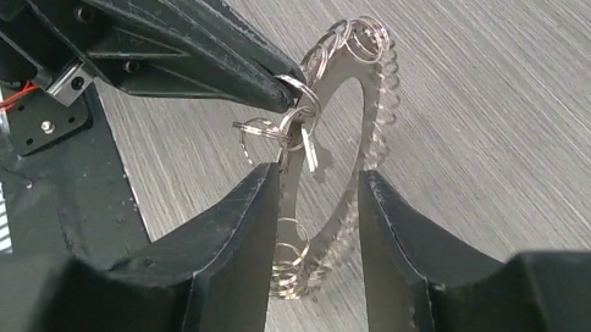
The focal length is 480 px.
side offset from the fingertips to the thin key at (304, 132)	left: 0.2 in
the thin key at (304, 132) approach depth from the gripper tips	1.2 in
